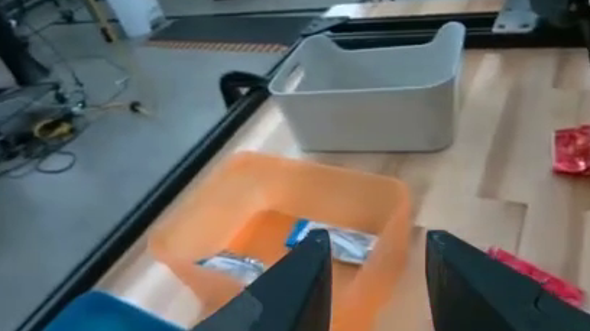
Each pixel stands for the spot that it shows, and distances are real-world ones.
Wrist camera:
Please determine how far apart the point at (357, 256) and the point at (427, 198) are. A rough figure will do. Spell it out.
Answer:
nine centimetres
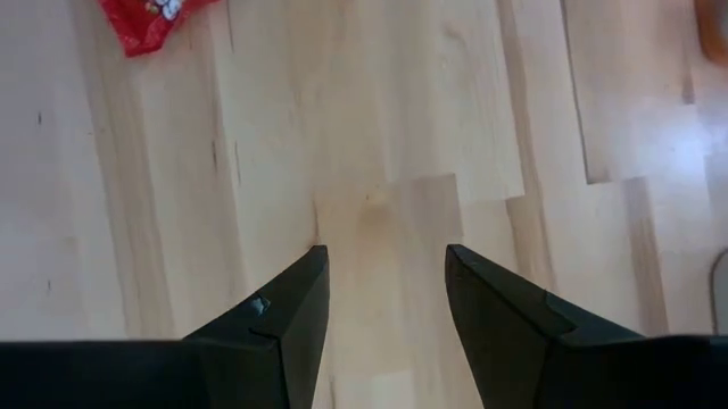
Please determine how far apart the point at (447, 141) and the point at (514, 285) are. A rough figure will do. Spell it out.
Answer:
sixteen centimetres
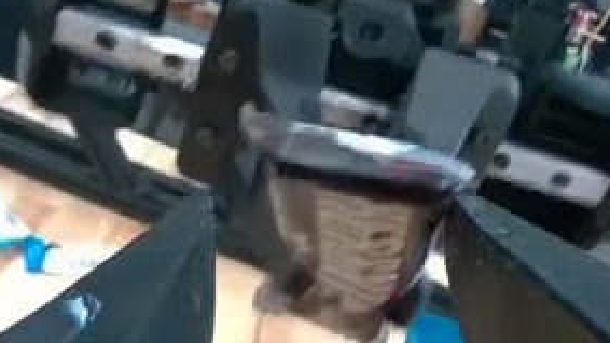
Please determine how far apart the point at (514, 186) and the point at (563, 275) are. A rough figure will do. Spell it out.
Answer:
fourteen centimetres
